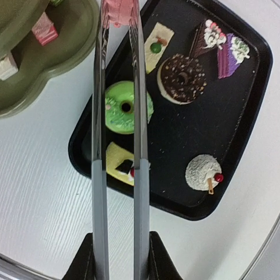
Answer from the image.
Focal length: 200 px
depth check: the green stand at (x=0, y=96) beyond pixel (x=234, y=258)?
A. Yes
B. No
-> B. No
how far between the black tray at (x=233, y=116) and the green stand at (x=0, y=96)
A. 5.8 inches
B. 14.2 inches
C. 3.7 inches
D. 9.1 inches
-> B. 14.2 inches
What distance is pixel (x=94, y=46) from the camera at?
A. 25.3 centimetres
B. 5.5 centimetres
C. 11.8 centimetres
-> A. 25.3 centimetres
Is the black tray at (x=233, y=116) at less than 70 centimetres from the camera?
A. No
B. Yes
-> B. Yes
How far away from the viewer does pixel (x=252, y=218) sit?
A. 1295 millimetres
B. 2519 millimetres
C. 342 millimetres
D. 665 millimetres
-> C. 342 millimetres
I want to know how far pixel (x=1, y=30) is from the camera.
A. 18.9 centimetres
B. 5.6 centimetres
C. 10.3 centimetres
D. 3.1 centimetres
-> C. 10.3 centimetres
